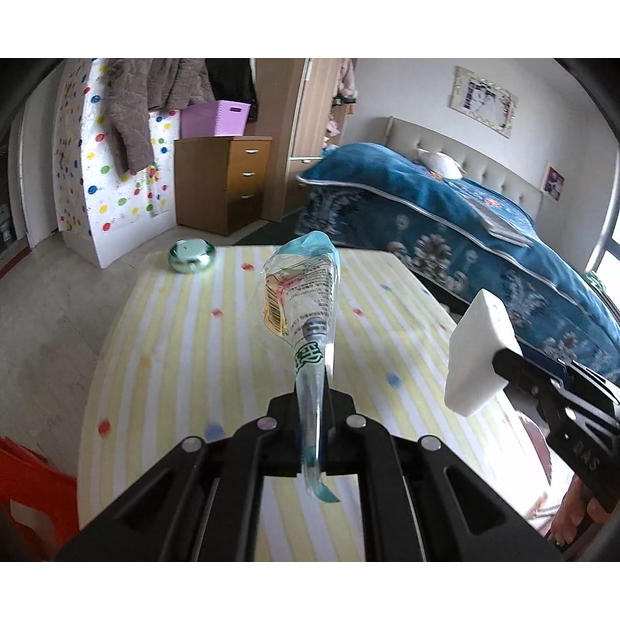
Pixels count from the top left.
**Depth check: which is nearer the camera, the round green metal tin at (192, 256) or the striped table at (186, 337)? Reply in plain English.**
It looks like the striped table is nearer.

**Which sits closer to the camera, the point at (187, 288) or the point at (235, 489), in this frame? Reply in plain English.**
It looks like the point at (235, 489) is nearer.

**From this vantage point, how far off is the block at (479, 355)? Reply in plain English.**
12.6 centimeters or so.

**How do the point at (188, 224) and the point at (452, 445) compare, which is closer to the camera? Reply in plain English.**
It's the point at (452, 445).

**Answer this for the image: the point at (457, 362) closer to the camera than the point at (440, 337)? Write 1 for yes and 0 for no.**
1

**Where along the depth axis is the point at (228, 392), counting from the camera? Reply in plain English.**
17.3 centimeters.

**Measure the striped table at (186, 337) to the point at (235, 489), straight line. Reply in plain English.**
About 18.6 centimeters, straight-line.

